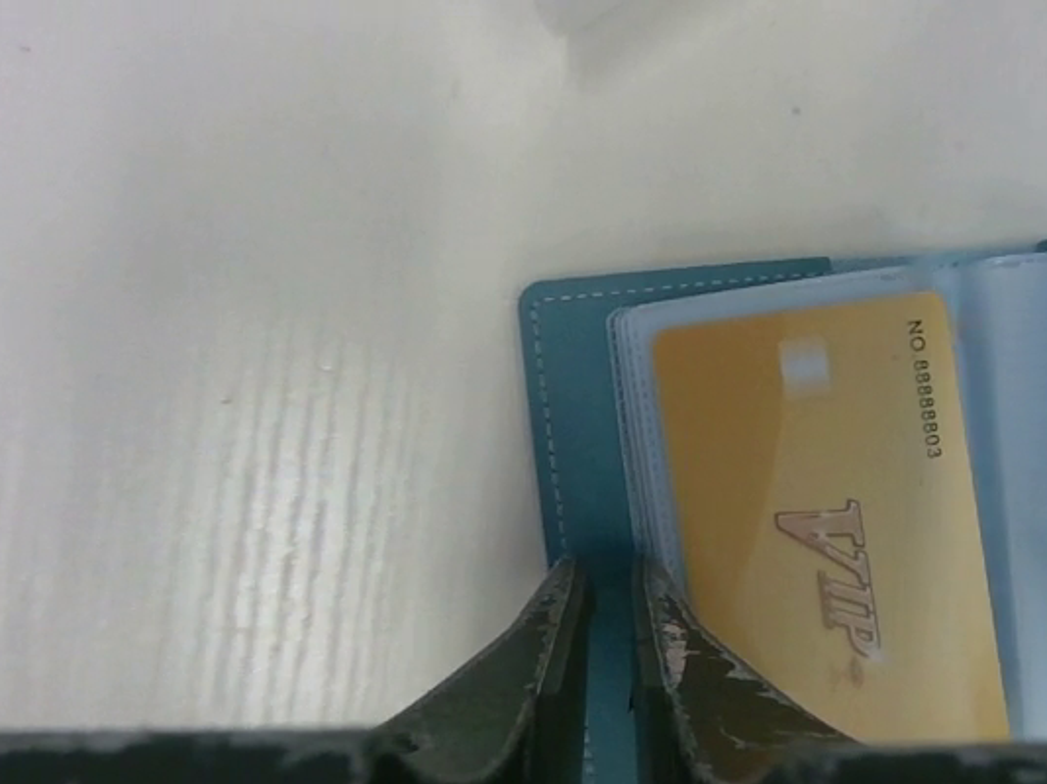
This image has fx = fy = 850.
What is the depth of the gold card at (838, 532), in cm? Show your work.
Physical size ≈ 5.5 cm
Endpoints: (685, 555), (976, 512)
Size in pixels = √((976 − 685)² + (555 − 512)²) = 294 px
Distance = focal length × physical size / size in pixels = 850 × 5.5 / 294 = 15.9 cm
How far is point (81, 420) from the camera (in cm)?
14.3
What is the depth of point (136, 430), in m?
0.144
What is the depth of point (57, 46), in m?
0.142
